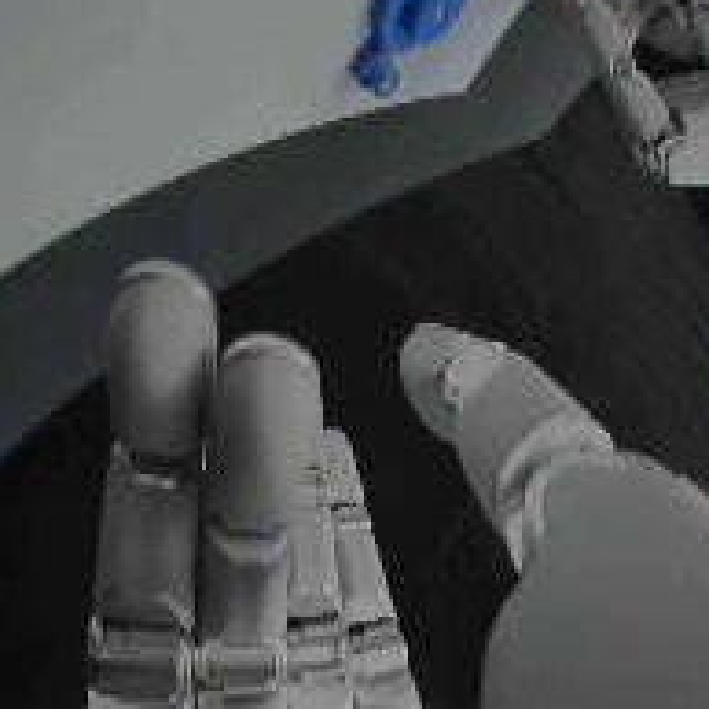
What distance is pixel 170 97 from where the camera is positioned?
0.620 ft

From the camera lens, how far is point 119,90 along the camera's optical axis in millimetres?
166

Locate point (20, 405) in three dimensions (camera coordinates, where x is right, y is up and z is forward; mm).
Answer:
(-184, -10, 247)

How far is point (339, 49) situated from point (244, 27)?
0.234 feet

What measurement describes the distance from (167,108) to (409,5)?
126 millimetres

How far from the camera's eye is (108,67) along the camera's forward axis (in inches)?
6.10

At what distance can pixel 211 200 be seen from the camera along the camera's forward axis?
301 mm

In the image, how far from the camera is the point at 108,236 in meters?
0.246

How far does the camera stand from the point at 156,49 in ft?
0.545

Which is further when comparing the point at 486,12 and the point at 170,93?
the point at 486,12

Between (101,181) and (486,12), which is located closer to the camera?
(101,181)

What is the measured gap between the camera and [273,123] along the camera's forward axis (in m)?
0.257

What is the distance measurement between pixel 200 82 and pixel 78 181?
55 mm

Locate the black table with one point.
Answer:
(20,541)

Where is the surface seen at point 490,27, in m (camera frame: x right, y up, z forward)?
(0.091, 0.203, 0.350)

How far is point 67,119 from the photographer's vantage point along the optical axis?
15.5 cm

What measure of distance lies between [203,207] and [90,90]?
0.143 m
